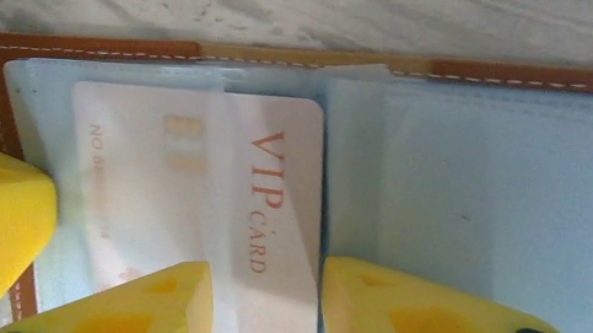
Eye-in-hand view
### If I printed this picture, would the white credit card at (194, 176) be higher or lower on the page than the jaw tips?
In the picture, the white credit card at (194, 176) appears higher than the jaw tips.

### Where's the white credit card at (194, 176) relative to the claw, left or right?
Looks like left.

